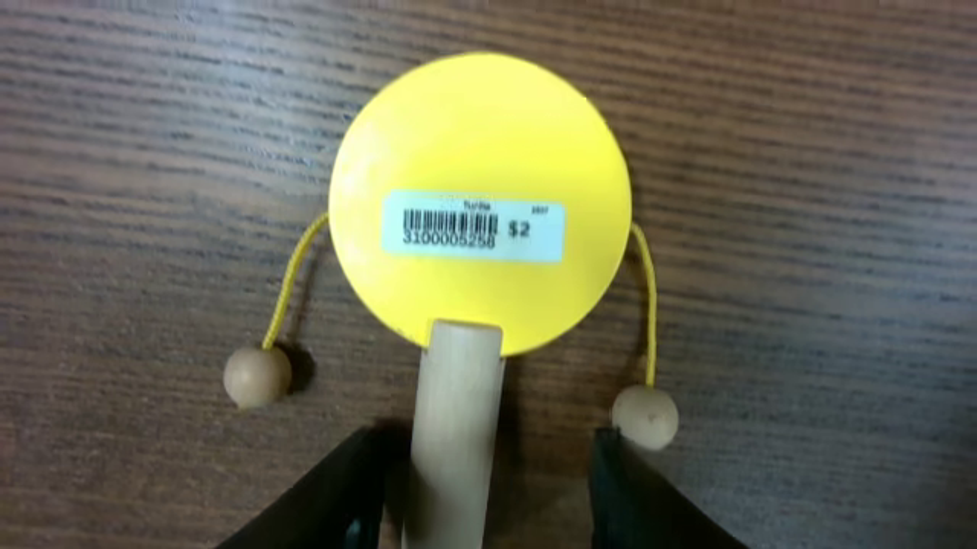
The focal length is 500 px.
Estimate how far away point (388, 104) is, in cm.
8.0
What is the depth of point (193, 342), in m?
0.100
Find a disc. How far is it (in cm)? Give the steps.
Location: (480, 188)
Opposite edges: (332, 186), (629, 218)
Span in the image = √((629 - 332)² + (218 - 186)²) = 299 px
Physical span ≈ 5.0 cm
Distance from the camera = focal length · physical span / span in the image = 500 · 5.0 / 299 = 8.4 cm
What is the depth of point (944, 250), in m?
0.094
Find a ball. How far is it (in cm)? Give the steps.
Location: (260, 368)
Opposite edges: (257, 349), (257, 406)
Span in the image = 406 - 349 = 57 px
Physical span ≈ 1.0 cm
Distance from the camera = focal length · physical span / span in the image = 500 · 1.0 / 57 = 8.8 cm
